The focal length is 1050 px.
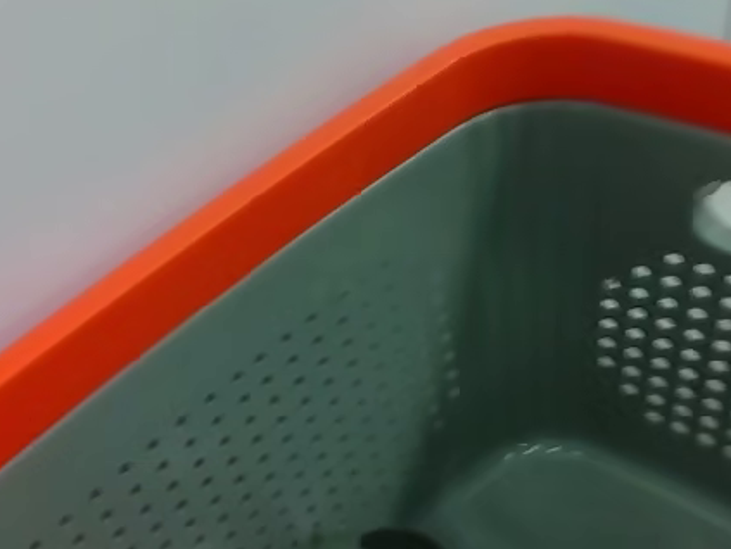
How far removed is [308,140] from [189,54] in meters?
0.045

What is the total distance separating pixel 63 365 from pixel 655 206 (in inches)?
7.14

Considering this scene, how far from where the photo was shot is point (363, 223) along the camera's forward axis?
0.998 feet

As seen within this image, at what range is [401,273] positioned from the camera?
1.062 feet

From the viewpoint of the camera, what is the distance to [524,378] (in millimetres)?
386

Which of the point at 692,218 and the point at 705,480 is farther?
the point at 705,480

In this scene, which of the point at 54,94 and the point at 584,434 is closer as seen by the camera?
the point at 54,94

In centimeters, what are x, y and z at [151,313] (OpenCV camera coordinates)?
(-5.3, 1.0, 26.2)

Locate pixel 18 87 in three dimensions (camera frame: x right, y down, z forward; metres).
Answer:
(-0.077, -0.042, 0.235)

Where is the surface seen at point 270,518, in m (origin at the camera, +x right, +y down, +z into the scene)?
(-0.030, 0.078, 0.333)

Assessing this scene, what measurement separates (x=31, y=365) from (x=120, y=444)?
39mm

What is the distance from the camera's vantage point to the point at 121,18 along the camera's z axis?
0.807ft

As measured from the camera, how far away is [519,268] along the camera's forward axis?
35.1cm

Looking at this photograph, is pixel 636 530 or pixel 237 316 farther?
pixel 636 530

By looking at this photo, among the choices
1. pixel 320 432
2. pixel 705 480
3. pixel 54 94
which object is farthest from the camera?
pixel 705 480

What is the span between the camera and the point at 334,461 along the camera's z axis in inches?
13.53

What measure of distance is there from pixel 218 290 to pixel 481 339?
12.1 centimetres

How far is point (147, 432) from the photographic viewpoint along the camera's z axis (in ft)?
0.907

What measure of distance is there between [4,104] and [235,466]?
12.8 cm

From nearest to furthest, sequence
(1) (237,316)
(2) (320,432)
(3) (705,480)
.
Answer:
(1) (237,316) → (2) (320,432) → (3) (705,480)

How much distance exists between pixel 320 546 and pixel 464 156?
14.1 cm

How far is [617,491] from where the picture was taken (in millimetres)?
407

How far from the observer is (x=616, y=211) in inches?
13.06
